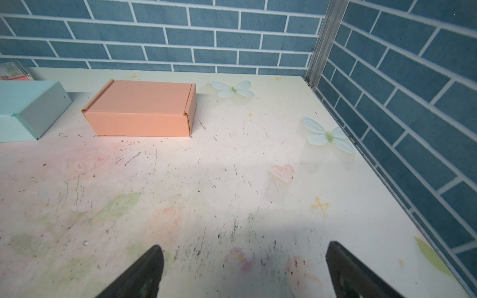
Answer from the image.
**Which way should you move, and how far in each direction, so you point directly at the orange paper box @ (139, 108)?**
Left 16.1cm; up 3.0cm.

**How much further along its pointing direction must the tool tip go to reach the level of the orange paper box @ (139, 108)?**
21.2cm.

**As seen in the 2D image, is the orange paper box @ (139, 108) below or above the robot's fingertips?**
Above.

